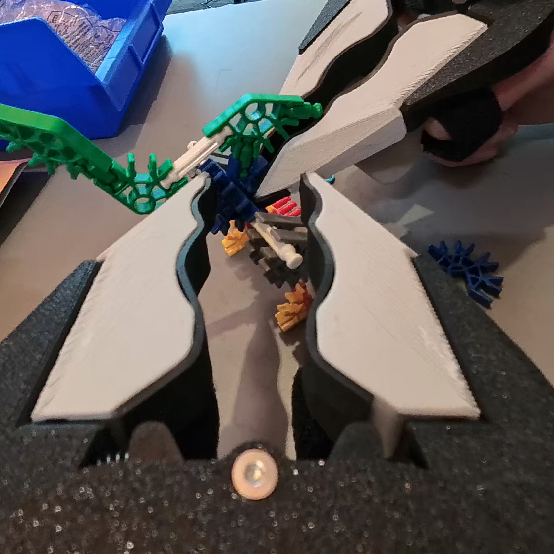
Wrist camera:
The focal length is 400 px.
(1) Is point (8, 285) in front of point (467, 373), as seen from the camera? Return a boolean.
Solution: false
(2) Are the camera and point (270, 160) more than 0.09 m apart? Return a boolean.
Solution: true
(3) Estimate the distance between the camera and point (178, 248). I need it in m.
Solution: roughly 0.095 m
(4) which is deeper point (56, 120) or point (404, 13)
Solution: point (404, 13)
(5) From where this photo was taken, how far away is point (310, 324)? I need it in m.
Solution: roughly 0.080 m
